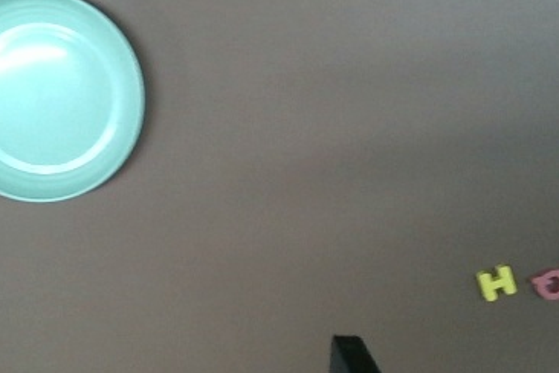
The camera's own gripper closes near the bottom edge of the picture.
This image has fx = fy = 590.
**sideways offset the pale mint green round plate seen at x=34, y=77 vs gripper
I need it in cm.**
From here, 14.4 centimetres left.

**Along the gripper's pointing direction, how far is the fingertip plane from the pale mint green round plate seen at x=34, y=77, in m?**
0.412 metres forward.

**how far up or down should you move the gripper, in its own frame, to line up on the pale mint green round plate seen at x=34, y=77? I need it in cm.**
The gripper should go 8.8 centimetres up.

